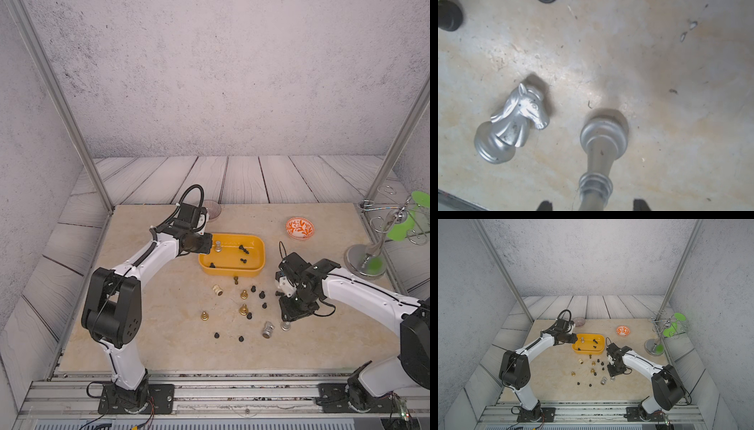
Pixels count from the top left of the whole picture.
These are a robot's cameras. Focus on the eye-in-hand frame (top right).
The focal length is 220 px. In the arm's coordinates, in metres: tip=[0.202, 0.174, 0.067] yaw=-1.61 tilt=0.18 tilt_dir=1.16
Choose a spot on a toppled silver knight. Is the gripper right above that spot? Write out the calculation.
Toppled silver knight: at (514, 122)
Spot straight below the gripper: (606, 143)
Error right in the image: about -0.057 m
Error up in the image: about 0.005 m
Image right, in the arm's axes = (cos(yaw), sin(yaw)) = (cos(-1.61), sin(-1.61)) = (-0.039, -0.999)
Image up, in the arm's axes = (-sin(yaw), cos(yaw)) = (0.999, -0.039)
Move = error right * image right + error up * image up = -0.057 * (-0.039, -0.999) + 0.005 * (0.999, -0.039) = (0.007, 0.057) m
Target = tip + move = (0.202, 0.174) + (0.007, 0.057) = (0.209, 0.231) m
Distance to move = sqrt(0.007^2 + 0.057^2) = 0.057 m
Lined up (within 0.02 m)? 0.057 >= 0.02, so no
